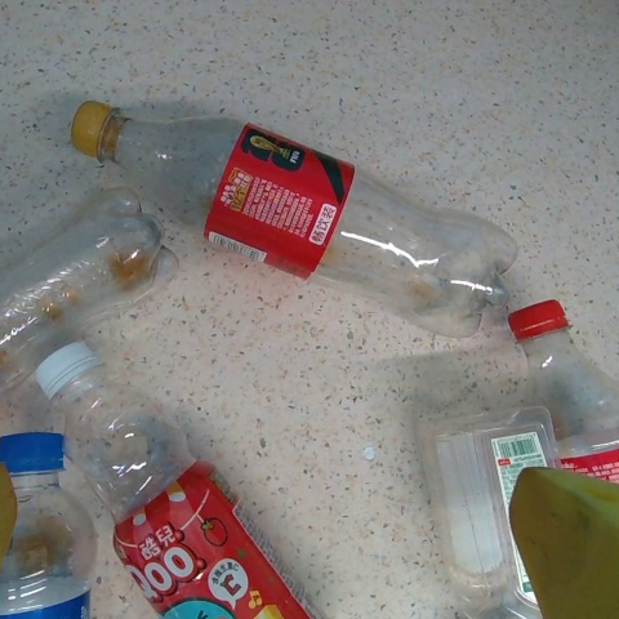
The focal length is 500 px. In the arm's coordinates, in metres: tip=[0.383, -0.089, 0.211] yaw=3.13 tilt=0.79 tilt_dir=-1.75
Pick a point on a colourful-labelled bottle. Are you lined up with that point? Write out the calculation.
Colourful-labelled bottle: at (183, 542)
Going straight down, the gripper lands at: (208, 476)
Gap right in the picture ~ -0.010 m
Gap up in the picture ~ -0.026 m
Picture right, in the arm's axes = (cos(yaw), sin(yaw)) = (cos(3.13), sin(3.13)) = (-1.000, 0.012)
Picture up, in the arm's axes = (-sin(yaw), cos(yaw)) = (-0.012, -1.000)
Move = gap right * picture right + gap up * picture up = -0.010 * (-1.000, 0.012) + (-0.026) * (-0.012, -1.000) = (0.010, 0.026) m
Target = tip + move = (0.383, -0.089) + (0.010, 0.026) = (0.393, -0.063) m
Distance to move = sqrt(0.010**2 + 0.026**2) = 0.028 m
Lined up (within 0.02 m)? 0.028 >= 0.02, so no
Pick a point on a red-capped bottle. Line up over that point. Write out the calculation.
Red-capped bottle: at (583, 413)
Going straight down, the gripper lands at: (208, 476)
Gap right in the picture ~ 0.200 m
Gap up in the picture ~ 0.032 m
Picture right, in the arm's axes = (cos(yaw), sin(yaw)) = (cos(3.13), sin(3.13)) = (-1.000, 0.012)
Picture up, in the arm's axes = (-sin(yaw), cos(yaw)) = (-0.012, -1.000)
Move = gap right * picture right + gap up * picture up = 0.200 * (-1.000, 0.012) + 0.032 * (-0.012, -1.000) = (-0.200, -0.030) m
Target = tip + move = (0.383, -0.089) + (-0.200, -0.030) = (0.183, -0.119) m
Distance to move = sqrt((-0.200)**2 + (-0.030)**2) = 0.202 m
Lined up before the move (within 0.02 m)? 0.202 >= 0.02, so no
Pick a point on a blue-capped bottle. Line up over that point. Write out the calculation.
Blue-capped bottle: at (35, 529)
Going straight down, the gripper lands at: (208, 476)
Gap right in the picture ~ -0.076 m
Gap up in the picture ~ -0.023 m
Picture right, in the arm's axes = (cos(yaw), sin(yaw)) = (cos(3.13), sin(3.13)) = (-1.000, 0.012)
Picture up, in the arm's axes = (-sin(yaw), cos(yaw)) = (-0.012, -1.000)
Move = gap right * picture right + gap up * picture up = -0.076 * (-1.000, 0.012) + (-0.023) * (-0.012, -1.000) = (0.076, 0.022) m
Target = tip + move = (0.383, -0.089) + (0.076, 0.022) = (0.459, -0.067) m
Distance to move = sqrt(0.076**2 + 0.022**2) = 0.079 m
Lined up before the move (within 0.02 m)? 0.079 >= 0.02, so no
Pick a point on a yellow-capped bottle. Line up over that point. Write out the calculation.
Yellow-capped bottle: at (293, 219)
Going straight down, the gripper lands at: (208, 476)
Gap right in the picture ~ 0.039 m
Gap up in the picture ~ 0.125 m
Picture right, in the arm's axes = (cos(yaw), sin(yaw)) = (cos(3.13), sin(3.13)) = (-1.000, 0.012)
Picture up, in the arm's axes = (-sin(yaw), cos(yaw)) = (-0.012, -1.000)
Move = gap right * picture right + gap up * picture up = 0.039 * (-1.000, 0.012) + 0.125 * (-0.012, -1.000) = (-0.041, -0.125) m
Target = tip + move = (0.383, -0.089) + (-0.041, -0.125) = (0.342, -0.214) m
Distance to move = sqrt((-0.041)**2 + (-0.125)**2) = 0.132 m
Lined up before the move (within 0.02 m)? 0.132 >= 0.02, so no
